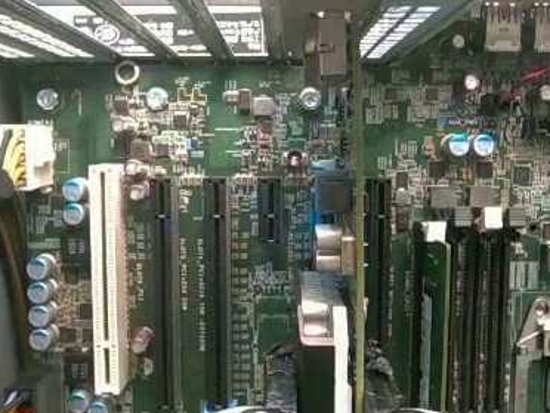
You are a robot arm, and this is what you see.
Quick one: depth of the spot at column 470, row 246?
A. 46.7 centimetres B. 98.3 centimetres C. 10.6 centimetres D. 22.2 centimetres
D
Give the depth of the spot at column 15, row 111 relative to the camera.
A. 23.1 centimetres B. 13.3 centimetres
A
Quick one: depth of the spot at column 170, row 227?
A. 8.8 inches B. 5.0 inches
A
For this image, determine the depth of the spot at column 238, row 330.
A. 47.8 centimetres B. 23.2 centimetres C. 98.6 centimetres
B
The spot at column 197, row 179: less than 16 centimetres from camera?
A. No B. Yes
A
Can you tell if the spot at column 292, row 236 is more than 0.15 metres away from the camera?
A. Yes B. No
A
